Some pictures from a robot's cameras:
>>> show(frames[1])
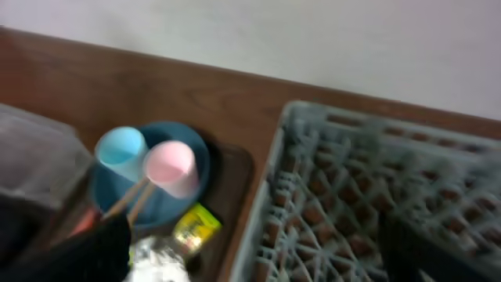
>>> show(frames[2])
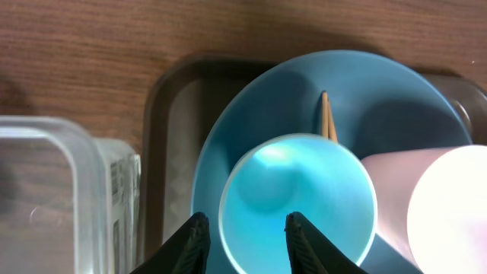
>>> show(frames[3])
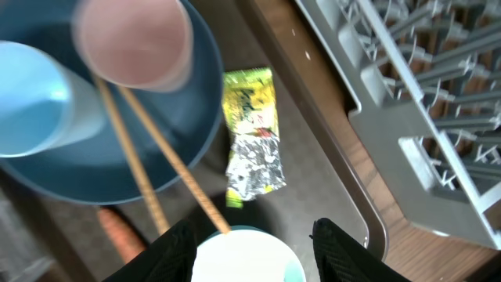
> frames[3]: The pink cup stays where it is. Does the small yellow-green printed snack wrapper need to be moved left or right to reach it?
left
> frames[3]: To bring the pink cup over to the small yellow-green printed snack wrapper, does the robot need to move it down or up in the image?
down
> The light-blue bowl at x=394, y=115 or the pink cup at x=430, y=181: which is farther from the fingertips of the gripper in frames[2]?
the light-blue bowl
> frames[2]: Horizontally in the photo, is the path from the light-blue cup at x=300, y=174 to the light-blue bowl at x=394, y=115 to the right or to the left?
right
